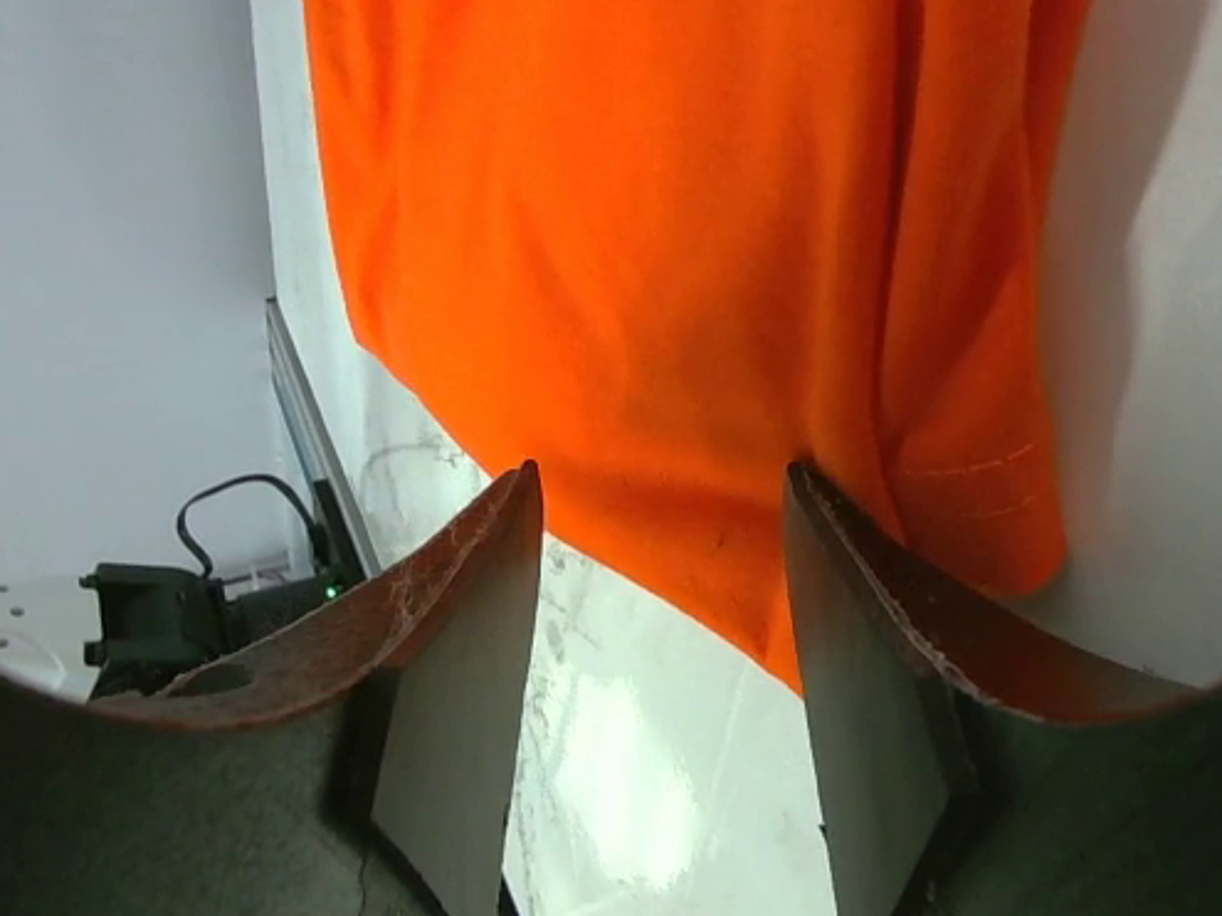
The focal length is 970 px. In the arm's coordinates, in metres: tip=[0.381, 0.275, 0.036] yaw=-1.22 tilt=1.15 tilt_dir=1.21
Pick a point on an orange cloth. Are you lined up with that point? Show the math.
Orange cloth: at (692, 50)
Where the gripper would land if it went straight down: (735, 479)
Gap right in the picture ~ -0.005 m
Gap up in the picture ~ 0.067 m
Picture right, in the arm's axes = (cos(yaw), sin(yaw)) = (cos(-1.22), sin(-1.22)) = (0.344, -0.939)
Picture up, in the arm's axes = (-sin(yaw), cos(yaw)) = (0.939, 0.344)
Move = gap right * picture right + gap up * picture up = -0.005 * (0.344, -0.939) + 0.067 * (0.939, 0.344) = (0.061, 0.028) m
New position = tip + move = (0.381, 0.275) + (0.061, 0.028) = (0.442, 0.303) m
Distance to move = sqrt(0.061**2 + 0.028**2) = 0.067 m
Lined up (within 0.02 m)? 0.067 >= 0.02, so no
